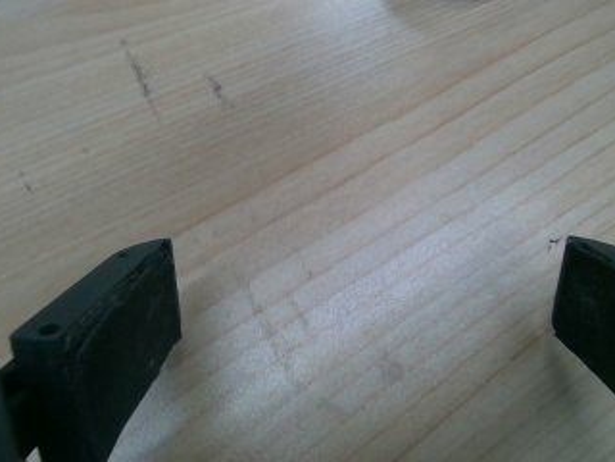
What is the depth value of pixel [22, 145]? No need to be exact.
13 centimetres.
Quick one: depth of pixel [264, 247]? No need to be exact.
11 centimetres.
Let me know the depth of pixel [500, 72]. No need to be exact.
14 centimetres.
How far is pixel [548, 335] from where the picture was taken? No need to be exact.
10 centimetres.
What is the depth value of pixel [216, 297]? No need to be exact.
11 centimetres.
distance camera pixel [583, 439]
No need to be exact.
9 centimetres.
